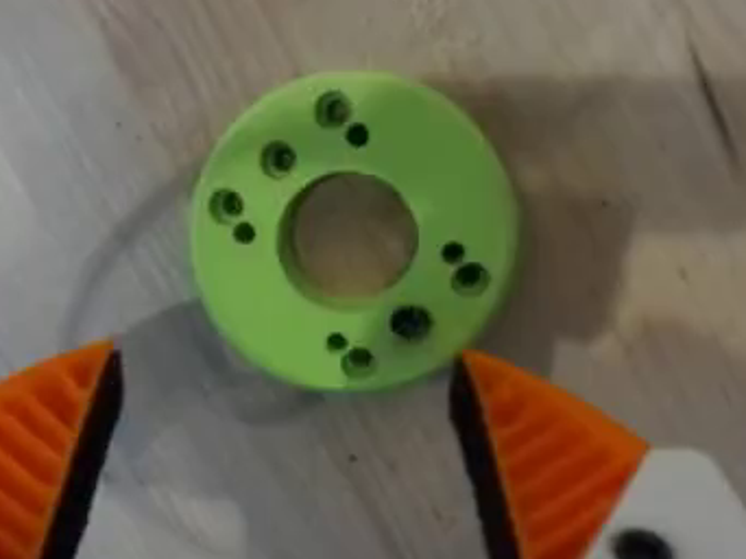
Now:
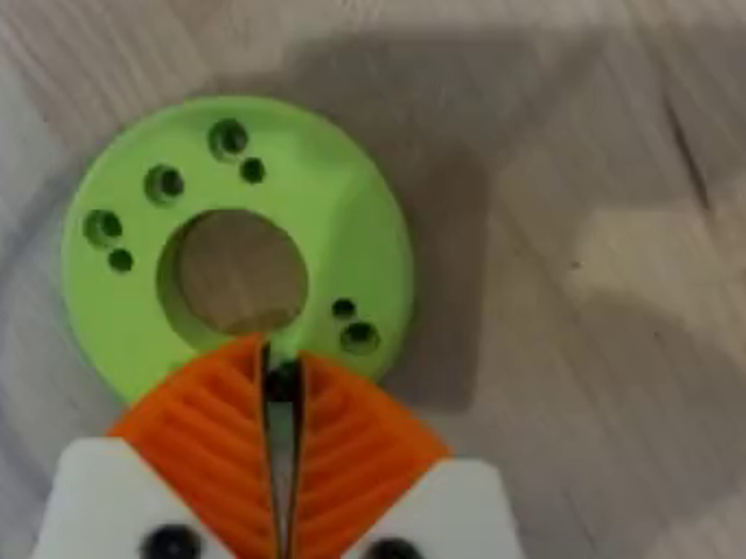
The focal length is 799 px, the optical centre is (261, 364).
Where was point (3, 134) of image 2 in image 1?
[83, 80]
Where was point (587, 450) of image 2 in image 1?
[614, 383]
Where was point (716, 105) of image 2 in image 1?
[738, 53]
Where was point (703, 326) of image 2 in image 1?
[725, 263]
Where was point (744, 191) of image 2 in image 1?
out of view
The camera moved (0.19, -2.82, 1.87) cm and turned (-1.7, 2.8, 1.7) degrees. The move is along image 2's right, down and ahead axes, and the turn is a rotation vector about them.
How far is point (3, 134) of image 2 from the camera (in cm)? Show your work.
In image 1: (83, 80)
Lens distortion: small
Corrected for the turn = (83, 80) rotated by (1.7, -2.8, -1.7) degrees = (30, 55)
Parallax in y = 55 - 134 = -79 px
Pixels from centre = 55 - 364 = -309 px
Depth = (focal length * move down - pixels from centre * move ahead) / parallax = (799 * (-2.82) - (-309) * 1.87) / (-79) = (-2253.18 - (-577.83)) / (-79) = -1675.35 / (-79) = 21.2 cm
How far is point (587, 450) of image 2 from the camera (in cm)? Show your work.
In image 1: (614, 383)
Lens distortion: small
Corrected for the turn = (614, 383) rotated by (1.7, -2.8, -1.7) degrees = (568, 349)
Parallax in y = 349 - 450 = -101 px
Pixels from centre = 349 - 364 = -15 px
Depth = (focal length * move down - pixels from centre * move ahead) / parallax = (799 * (-2.82) - (-15) * 1.87) / (-101) = (-2253.18 - (-28.05)) / (-101) = -2225.13 / (-101) = 22.0 cm
